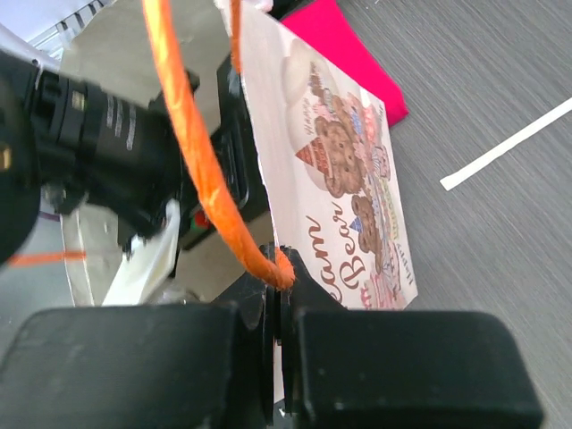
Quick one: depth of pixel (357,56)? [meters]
0.458 m, roughly.
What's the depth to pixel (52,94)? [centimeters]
Estimated at 13.9 cm.
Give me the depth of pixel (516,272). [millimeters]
The camera is 379 mm from pixel (516,272).
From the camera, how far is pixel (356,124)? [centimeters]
I'd estimate 26.9 cm.
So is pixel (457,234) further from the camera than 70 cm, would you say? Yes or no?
No.
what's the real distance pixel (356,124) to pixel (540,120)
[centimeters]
Somewhere around 29.0 cm.
